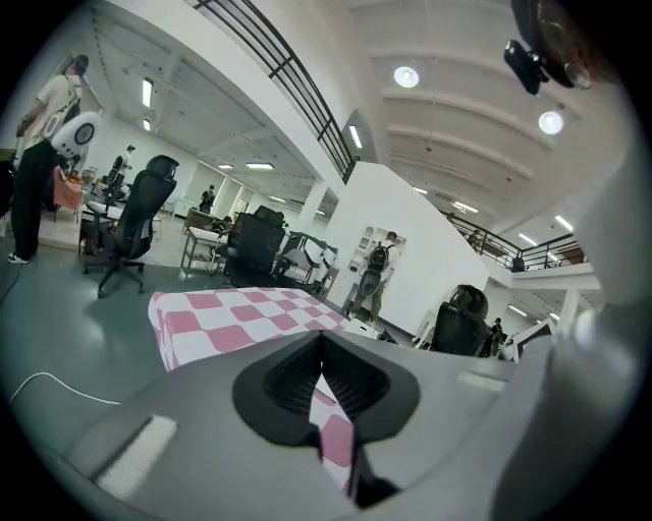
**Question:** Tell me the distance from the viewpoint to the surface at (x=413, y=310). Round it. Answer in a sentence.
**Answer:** The surface at (x=413, y=310) has a depth from the camera of 10 feet.

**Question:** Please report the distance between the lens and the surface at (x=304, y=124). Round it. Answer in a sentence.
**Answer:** The estimated depth of the surface at (x=304, y=124) from the camera is 7 feet.

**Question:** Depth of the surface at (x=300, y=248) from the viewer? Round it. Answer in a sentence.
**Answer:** The distance from the camera to the surface at (x=300, y=248) is 9 feet.

